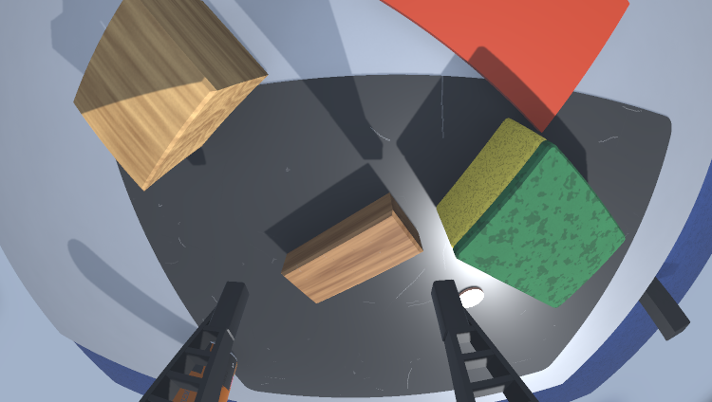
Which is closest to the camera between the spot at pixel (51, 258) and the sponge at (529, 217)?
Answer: sponge at (529, 217)
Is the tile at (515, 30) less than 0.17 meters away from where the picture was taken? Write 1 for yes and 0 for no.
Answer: 1
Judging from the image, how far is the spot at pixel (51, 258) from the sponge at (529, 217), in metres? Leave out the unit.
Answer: 0.430
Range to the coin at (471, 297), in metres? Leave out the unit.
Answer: 0.174
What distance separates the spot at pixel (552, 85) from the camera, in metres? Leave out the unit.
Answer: 0.102
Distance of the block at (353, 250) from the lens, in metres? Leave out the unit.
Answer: 0.132
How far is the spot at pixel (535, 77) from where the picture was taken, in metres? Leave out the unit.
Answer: 0.102
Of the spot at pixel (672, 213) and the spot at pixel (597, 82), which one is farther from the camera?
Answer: spot at pixel (672, 213)
